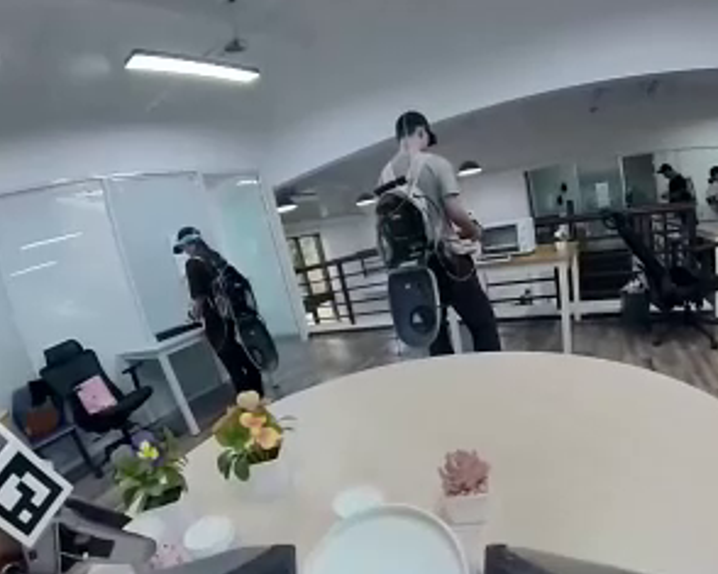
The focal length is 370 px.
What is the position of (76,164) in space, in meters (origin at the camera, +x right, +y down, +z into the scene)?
(-2.544, -1.206, 3.002)

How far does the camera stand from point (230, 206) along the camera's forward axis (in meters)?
4.340

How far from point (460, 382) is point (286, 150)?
442.7 cm

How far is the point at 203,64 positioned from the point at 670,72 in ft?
12.364

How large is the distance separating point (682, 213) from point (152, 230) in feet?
16.170

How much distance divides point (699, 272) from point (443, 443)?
9.275ft

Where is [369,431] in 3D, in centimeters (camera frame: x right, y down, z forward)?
(1.7, 25.2, 61.5)

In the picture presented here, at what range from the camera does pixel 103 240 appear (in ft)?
10.319

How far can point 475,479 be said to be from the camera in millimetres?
330

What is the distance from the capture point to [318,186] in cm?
543.5

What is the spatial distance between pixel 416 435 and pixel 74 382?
3062 mm

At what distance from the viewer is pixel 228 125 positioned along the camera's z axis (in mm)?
4337

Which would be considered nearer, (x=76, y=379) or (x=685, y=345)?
(x=685, y=345)

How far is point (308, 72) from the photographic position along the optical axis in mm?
4089

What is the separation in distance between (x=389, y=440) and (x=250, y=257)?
13.617 ft

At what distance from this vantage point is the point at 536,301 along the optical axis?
358.5 cm

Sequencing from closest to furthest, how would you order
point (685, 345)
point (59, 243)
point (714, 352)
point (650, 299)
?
point (714, 352) < point (685, 345) < point (650, 299) < point (59, 243)

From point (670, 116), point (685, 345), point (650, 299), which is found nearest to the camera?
point (685, 345)

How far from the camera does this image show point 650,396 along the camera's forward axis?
1.600 feet

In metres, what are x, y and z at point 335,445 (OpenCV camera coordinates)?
(-0.043, 0.268, 0.588)

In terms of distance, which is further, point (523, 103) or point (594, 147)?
point (594, 147)

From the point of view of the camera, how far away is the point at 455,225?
196.3cm

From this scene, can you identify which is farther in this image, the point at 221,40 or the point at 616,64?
the point at 221,40
